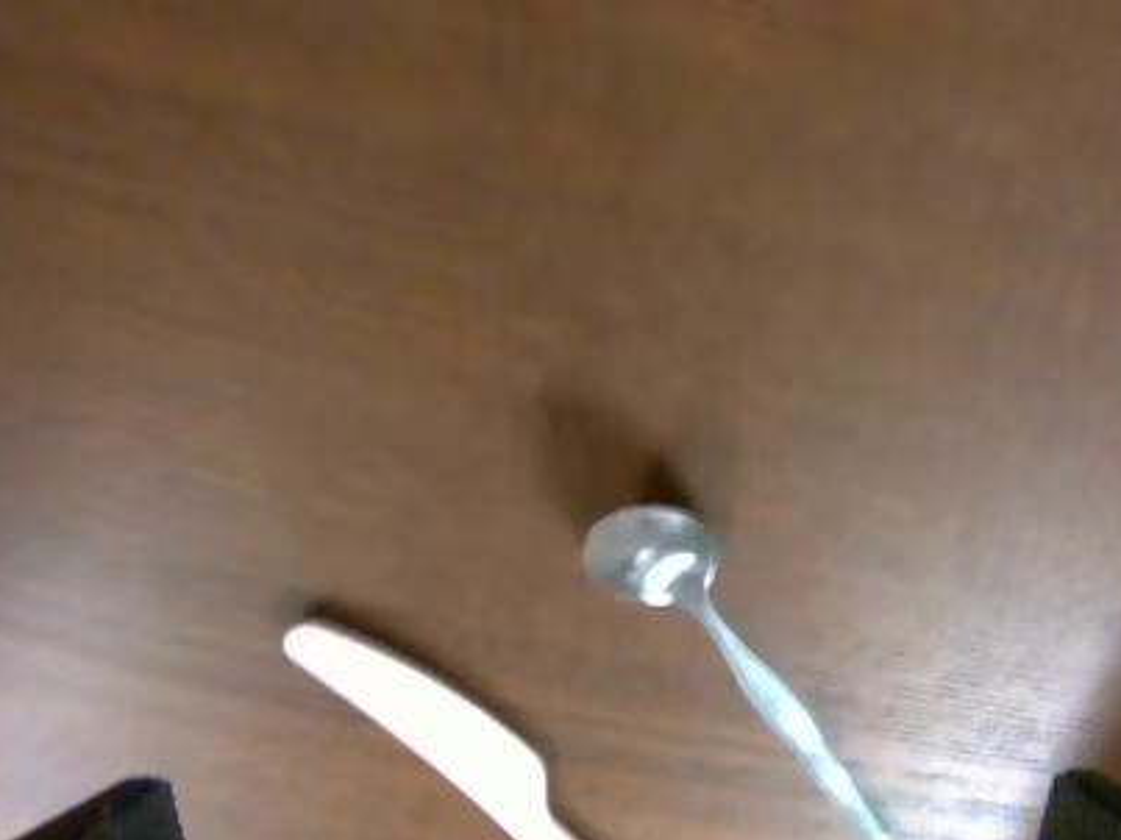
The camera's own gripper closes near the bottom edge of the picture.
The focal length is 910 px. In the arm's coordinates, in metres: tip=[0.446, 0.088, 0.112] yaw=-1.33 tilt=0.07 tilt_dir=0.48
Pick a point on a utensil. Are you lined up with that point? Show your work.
Utensil: pixel (421, 710)
Spot straight below the gripper: (626, 457)
Error right in the picture ≈ -0.051 m
Error up in the picture ≈ -0.069 m
Picture right, in the arm's axes = (cos(yaw), sin(yaw)) = (cos(-1.33), sin(-1.33)) = (0.238, -0.971)
Picture up, in the arm's axes = (-sin(yaw), cos(yaw)) = (0.971, 0.238)
Move = error right × picture right + error up × picture up = -0.051 × (0.238, -0.971) + (-0.069) × (0.971, 0.238) = (-0.079, 0.033) m
Goal = tip + move = (0.446, 0.088) + (-0.079, 0.033) = (0.367, 0.121) m
Distance to move = √((-0.079)² + 0.033²) = 0.086 m
Lined up (within 0.02 m)? 0.086 ≥ 0.02, so no
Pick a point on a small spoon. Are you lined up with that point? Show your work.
Small spoon: pixel (649, 543)
Spot straight below the gripper: (626, 457)
Error right in the picture ≈ 0.005 m
Error up in the picture ≈ -0.020 m
Picture right, in the arm's axes = (cos(yaw), sin(yaw)) = (cos(-1.33), sin(-1.33)) = (0.238, -0.971)
Picture up, in the arm's axes = (-sin(yaw), cos(yaw)) = (0.971, 0.238)
Move = error right × picture right + error up × picture up = 0.005 × (0.238, -0.971) + (-0.020) × (0.971, 0.238) = (-0.018, -0.010) m
Goal = tip + move = (0.446, 0.088) + (-0.018, -0.010) = (0.428, 0.078) m
Distance to move = √((-0.018)² + (-0.010)²) = 0.021 m
Lined up (within 0.02 m)? 0.021 ≥ 0.02, so no
